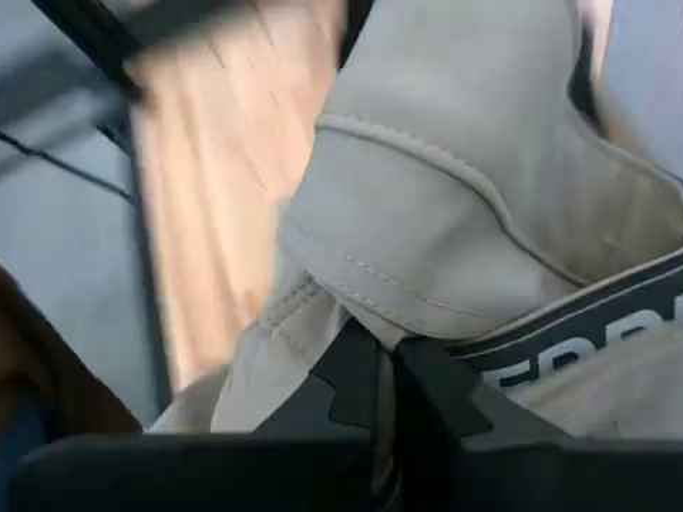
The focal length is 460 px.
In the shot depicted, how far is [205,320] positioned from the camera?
331 millimetres

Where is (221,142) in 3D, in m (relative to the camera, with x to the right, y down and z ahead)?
(-0.102, -0.096, 0.390)

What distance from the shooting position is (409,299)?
0.096 meters

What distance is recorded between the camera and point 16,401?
1.974ft

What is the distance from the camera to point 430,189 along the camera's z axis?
101mm

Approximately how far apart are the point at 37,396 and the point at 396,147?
2.371 feet

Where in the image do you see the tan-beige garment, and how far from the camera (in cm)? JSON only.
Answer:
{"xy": [450, 185], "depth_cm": 10.2}

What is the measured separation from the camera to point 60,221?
1.468 meters

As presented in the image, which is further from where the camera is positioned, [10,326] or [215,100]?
[10,326]

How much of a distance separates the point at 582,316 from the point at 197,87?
40.6cm

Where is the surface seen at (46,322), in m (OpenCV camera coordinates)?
(-0.451, 0.101, 0.694)

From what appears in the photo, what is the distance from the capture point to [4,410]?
587 millimetres

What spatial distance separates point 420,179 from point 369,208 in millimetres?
13

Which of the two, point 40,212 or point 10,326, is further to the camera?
point 40,212

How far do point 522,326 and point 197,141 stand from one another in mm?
359

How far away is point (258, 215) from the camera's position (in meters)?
0.351

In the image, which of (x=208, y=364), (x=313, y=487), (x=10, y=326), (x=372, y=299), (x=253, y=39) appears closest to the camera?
(x=313, y=487)

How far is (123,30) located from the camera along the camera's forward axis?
43.1cm
